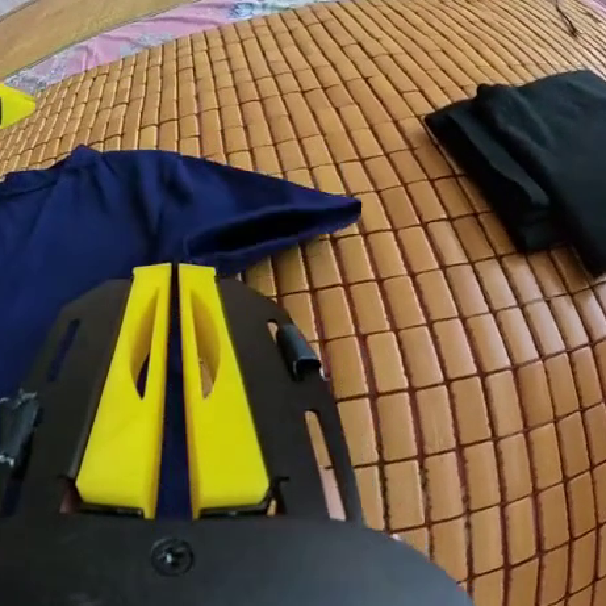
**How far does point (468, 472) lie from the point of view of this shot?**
Point (468, 472) sits 20.5 centimeters from the camera.

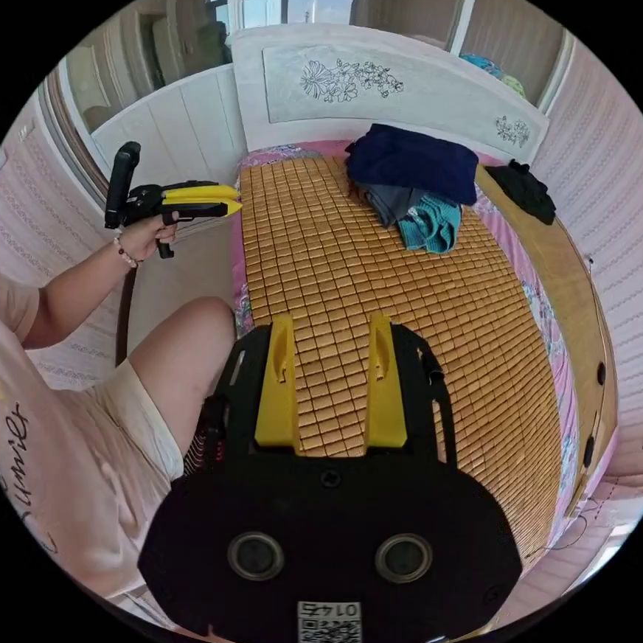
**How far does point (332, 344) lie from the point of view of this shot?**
Point (332, 344) sits 48.3 centimeters from the camera.

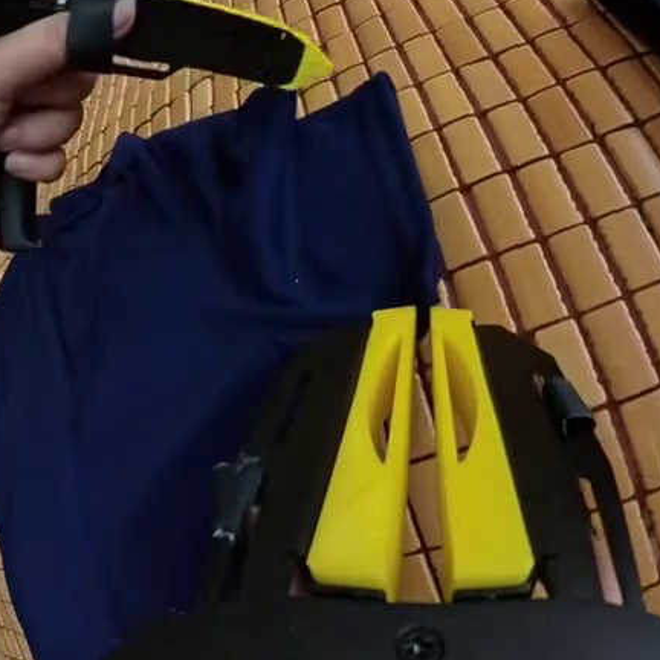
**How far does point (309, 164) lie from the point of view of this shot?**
Point (309, 164) sits 23.0 centimeters from the camera.

